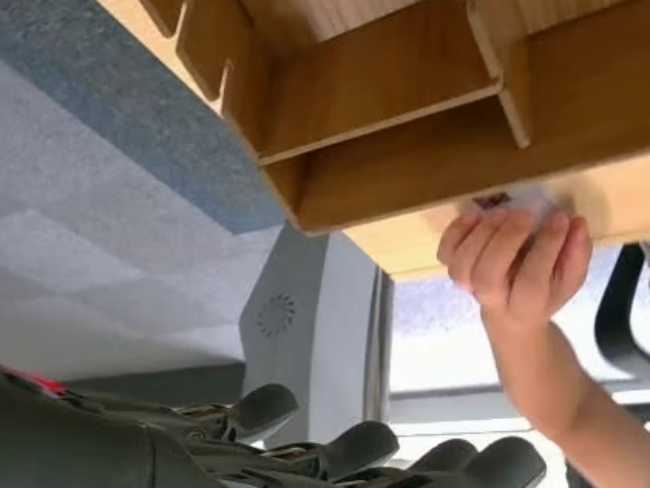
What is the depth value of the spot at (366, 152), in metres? 0.26 m
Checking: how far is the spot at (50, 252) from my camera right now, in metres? 2.46 m
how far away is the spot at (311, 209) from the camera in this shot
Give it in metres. 0.26 m
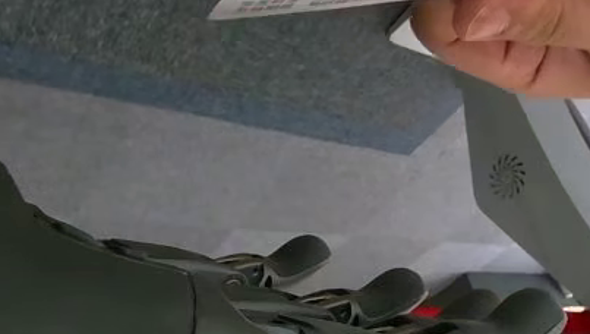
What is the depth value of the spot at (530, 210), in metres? 1.16 m
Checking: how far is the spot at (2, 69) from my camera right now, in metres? 1.42 m
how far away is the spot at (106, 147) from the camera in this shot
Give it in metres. 1.72 m
